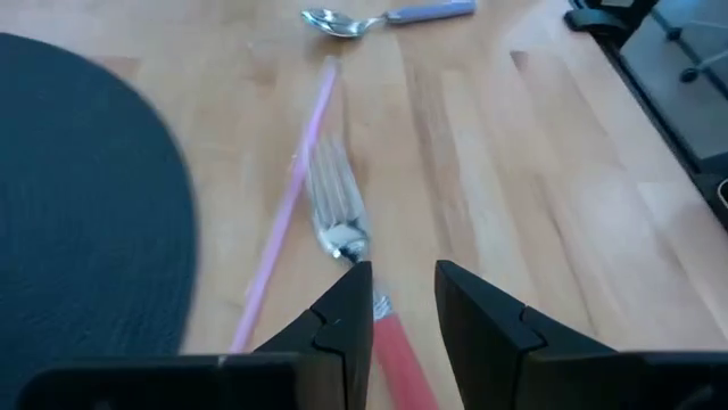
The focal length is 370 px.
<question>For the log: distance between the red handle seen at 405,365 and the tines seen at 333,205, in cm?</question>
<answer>9 centimetres.</answer>
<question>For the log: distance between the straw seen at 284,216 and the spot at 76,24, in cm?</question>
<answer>23 centimetres.</answer>
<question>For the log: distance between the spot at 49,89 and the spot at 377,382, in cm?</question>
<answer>26 centimetres.</answer>
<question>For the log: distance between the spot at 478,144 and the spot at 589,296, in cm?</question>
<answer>11 centimetres.</answer>
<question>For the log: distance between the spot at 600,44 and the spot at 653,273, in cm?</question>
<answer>23 centimetres.</answer>
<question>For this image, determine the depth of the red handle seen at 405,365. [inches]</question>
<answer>6 inches.</answer>
